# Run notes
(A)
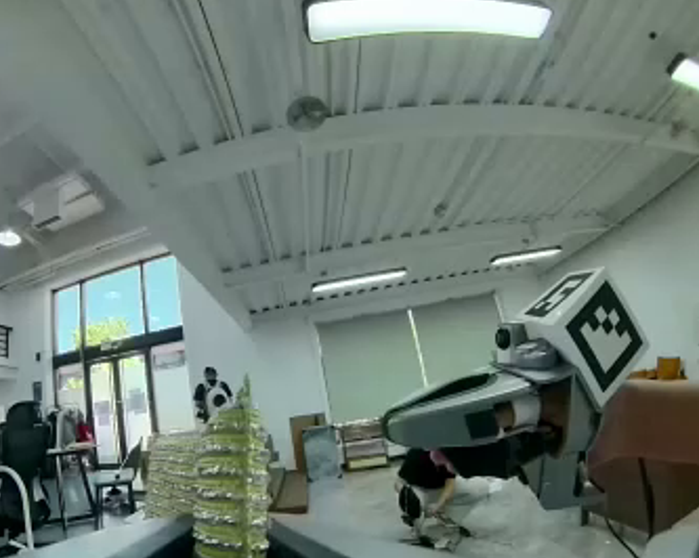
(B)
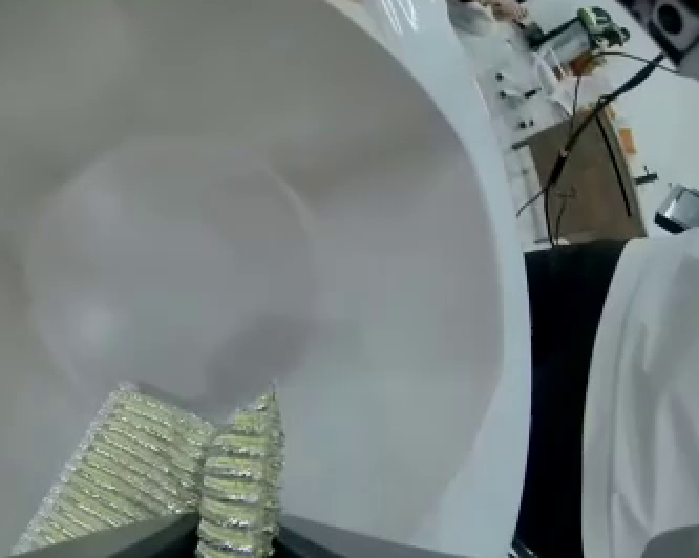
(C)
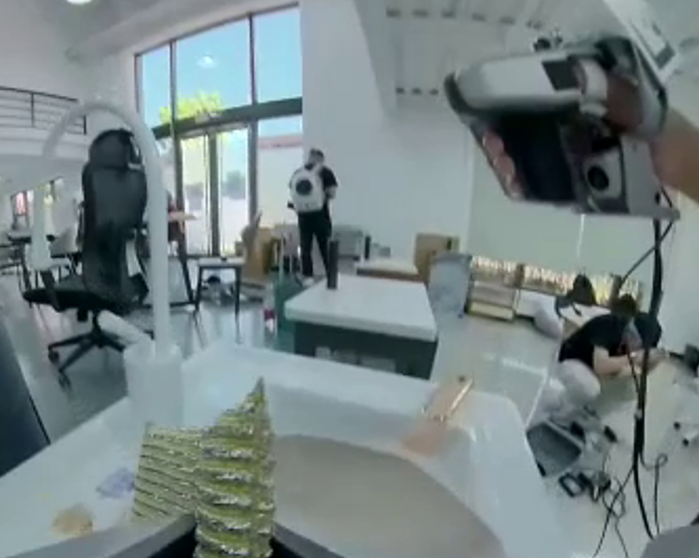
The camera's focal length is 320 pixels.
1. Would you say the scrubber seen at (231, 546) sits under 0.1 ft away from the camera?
No
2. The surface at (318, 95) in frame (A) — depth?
The z-distance from the camera to the surface at (318, 95) in frame (A) is 6.1 ft.
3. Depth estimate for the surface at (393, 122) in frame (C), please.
Judging by eye, the surface at (393, 122) in frame (C) is 14.2 ft from the camera.
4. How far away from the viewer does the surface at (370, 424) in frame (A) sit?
Along the camera's viewing axis, the surface at (370, 424) in frame (A) is 15.3 ft out.
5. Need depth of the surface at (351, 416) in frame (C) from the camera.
The surface at (351, 416) in frame (C) appears at a camera distance of 1.3 ft.
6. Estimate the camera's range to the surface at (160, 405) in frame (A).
The distance from the camera to the surface at (160, 405) in frame (A) comes out to 14.3 ft.
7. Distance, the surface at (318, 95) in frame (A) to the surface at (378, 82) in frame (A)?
As the crow flies, the surface at (318, 95) in frame (A) to the surface at (378, 82) in frame (A) is 1.2 ft.
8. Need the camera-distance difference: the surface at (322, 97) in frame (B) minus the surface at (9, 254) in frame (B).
Seen from the camera, the surface at (322, 97) in frame (B) lies further off than the surface at (9, 254) in frame (B) by about 0.3 ft.
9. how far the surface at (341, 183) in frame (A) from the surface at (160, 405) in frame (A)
The distance separating the surface at (341, 183) in frame (A) and the surface at (160, 405) in frame (A) is roughly 14.8 ft.
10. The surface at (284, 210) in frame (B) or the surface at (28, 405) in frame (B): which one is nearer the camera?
From the camera's viewpoint, the closer of the surface at (284, 210) in frame (B) and the surface at (28, 405) in frame (B) is the surface at (28, 405) in frame (B).
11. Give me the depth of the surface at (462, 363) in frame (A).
Judging by eye, the surface at (462, 363) in frame (A) is 17.5 ft from the camera.
